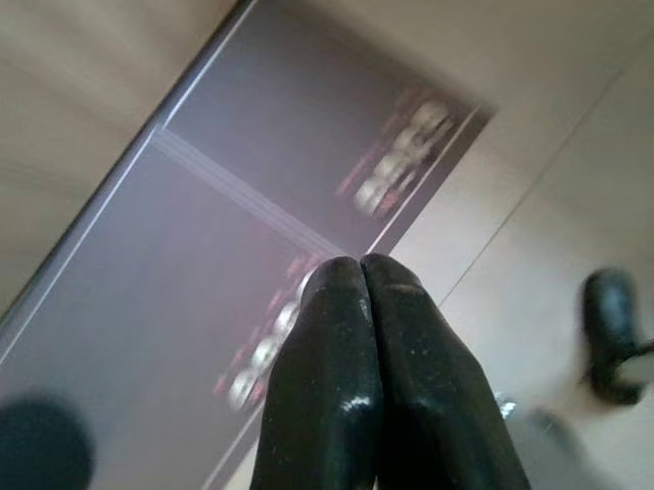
<question>So how far away from us is point (40, 184) in this picture?</question>
<answer>0.584 metres</answer>
<question>Who's farther from the camera here, point (381, 340) or point (138, 263)?</question>
<answer>point (138, 263)</answer>
<question>How much larger is the depth of point (246, 366) than that of point (88, 98)?</question>
<answer>0.104 metres</answer>
<question>Say the depth of point (367, 244).</question>
<answer>0.654 metres</answer>
